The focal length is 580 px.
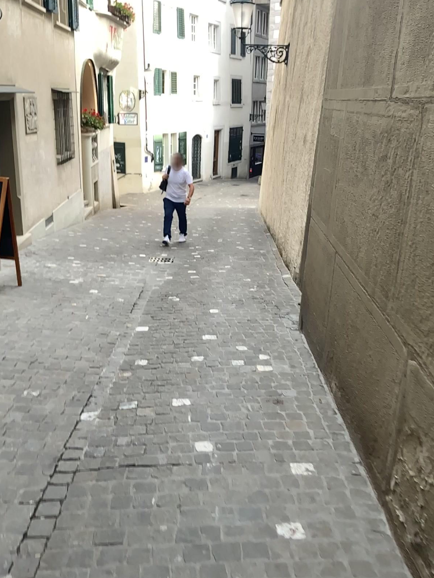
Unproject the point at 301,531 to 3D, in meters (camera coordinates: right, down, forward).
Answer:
(0.33, 0.94, 2.28)

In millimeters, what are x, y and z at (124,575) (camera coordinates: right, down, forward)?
(-319, 985, 2019)

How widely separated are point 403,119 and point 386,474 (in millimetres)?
1462

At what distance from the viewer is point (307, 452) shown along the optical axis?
2875 mm

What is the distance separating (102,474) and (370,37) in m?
2.60

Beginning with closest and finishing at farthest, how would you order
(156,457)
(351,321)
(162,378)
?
(156,457), (351,321), (162,378)

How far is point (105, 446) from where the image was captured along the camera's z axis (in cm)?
289

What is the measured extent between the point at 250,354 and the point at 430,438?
2404 millimetres

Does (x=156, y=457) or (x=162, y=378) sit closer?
(x=156, y=457)

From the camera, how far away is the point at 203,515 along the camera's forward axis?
7.75 feet

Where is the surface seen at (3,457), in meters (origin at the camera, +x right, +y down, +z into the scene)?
(-1.00, 0.80, 2.75)

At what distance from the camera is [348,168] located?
3.42 m

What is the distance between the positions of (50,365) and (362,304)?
215 centimetres

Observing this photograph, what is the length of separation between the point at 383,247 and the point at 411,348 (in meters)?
0.61

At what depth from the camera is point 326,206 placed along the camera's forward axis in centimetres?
417

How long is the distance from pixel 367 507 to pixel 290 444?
590 millimetres

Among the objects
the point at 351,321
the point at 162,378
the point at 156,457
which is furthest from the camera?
the point at 162,378

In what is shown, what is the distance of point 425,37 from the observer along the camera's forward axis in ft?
7.10

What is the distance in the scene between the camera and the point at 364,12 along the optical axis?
325 centimetres

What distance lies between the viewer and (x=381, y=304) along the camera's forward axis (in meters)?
2.63

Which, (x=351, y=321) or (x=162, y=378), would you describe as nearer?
(x=351, y=321)

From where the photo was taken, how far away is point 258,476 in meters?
2.65
